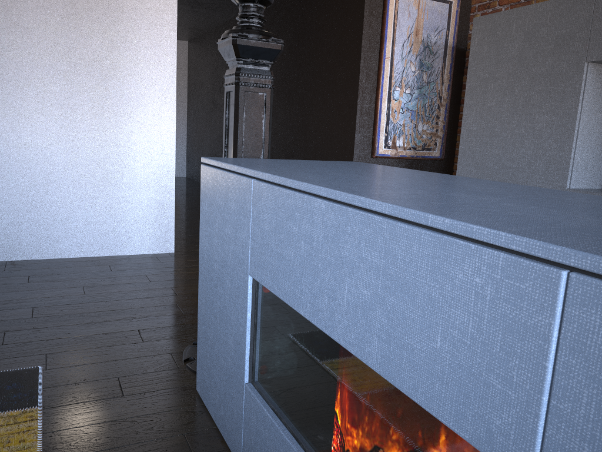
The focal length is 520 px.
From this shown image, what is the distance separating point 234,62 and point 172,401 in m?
1.24

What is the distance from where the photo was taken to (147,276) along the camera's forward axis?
10.7 ft

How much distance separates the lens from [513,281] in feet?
1.89

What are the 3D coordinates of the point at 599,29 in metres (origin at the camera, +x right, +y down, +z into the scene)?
(1.64, -1.10, 2.87)

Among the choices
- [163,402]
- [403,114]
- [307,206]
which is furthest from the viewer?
[403,114]

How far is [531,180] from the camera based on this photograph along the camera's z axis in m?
3.30

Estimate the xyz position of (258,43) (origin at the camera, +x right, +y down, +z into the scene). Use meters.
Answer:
(-0.15, -0.67, 1.88)

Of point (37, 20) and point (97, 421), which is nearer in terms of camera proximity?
point (97, 421)

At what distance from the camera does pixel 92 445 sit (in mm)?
1534

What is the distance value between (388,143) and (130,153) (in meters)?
2.14

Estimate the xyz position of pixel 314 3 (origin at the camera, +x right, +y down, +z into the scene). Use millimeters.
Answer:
(132, -2149, 4972)

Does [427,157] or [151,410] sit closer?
[151,410]

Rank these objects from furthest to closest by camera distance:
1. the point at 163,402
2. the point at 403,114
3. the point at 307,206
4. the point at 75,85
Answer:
the point at 403,114
the point at 75,85
the point at 163,402
the point at 307,206

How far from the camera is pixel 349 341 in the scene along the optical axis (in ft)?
2.94

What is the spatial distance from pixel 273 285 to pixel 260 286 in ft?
0.44

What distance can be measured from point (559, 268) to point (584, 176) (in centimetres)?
298

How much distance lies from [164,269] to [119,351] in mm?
1287

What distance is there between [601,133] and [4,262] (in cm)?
381

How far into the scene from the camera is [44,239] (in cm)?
350

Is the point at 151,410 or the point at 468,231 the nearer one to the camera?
the point at 468,231

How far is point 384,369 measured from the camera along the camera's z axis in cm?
81

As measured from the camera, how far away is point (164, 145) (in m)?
3.73

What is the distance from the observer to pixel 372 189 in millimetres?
970
